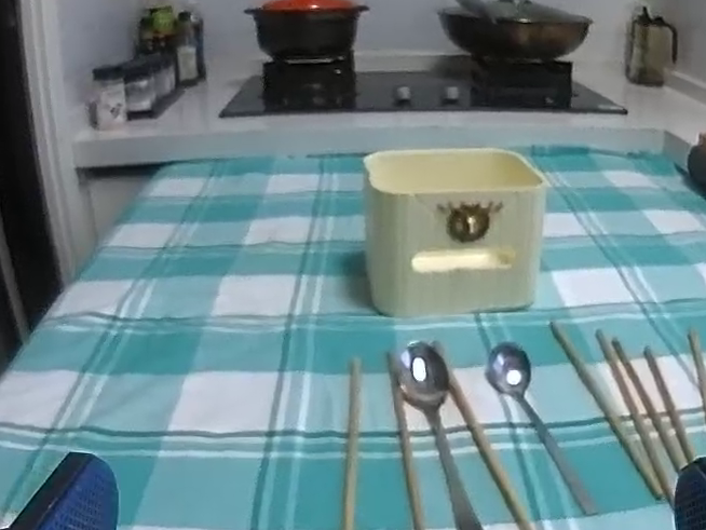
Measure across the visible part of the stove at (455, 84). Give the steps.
Physical size ≈ 69.7 cm
Endpoints: (241, 86), (578, 83)
Size in pixels = √((578 - 241)² + (86 - 83)²) = 337 px
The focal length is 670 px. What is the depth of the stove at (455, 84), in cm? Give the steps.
Depth = focal length · physical size / size in pixels = 670 · 69.7 / 337 = 138.6 cm
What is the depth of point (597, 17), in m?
1.539
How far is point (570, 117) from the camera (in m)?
1.123
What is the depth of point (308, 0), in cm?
121.1
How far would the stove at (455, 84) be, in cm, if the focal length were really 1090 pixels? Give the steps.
Depth = focal length · physical size / size in pixels = 1090 · 69.7 / 337 = 225.4 cm
